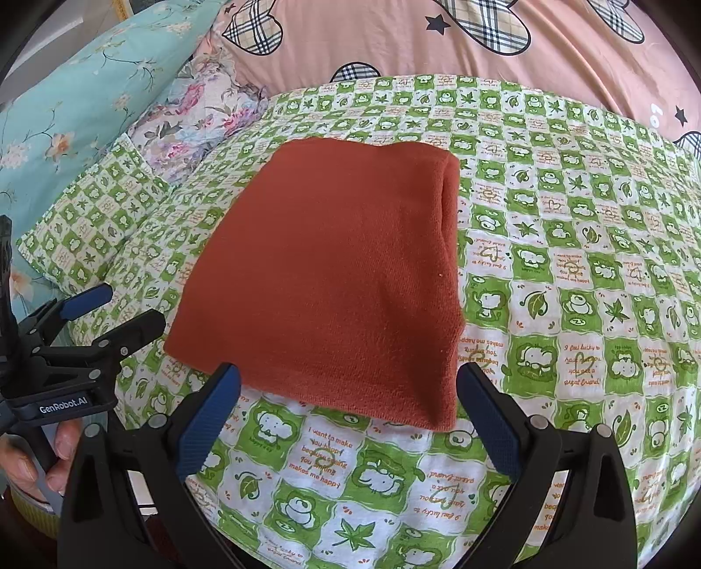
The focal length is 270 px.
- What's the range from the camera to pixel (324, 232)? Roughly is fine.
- 8 inches.
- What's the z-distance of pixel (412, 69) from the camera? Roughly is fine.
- 15 inches.
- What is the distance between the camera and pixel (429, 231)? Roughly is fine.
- 7 inches.
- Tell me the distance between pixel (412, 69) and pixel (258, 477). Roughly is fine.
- 25 inches.
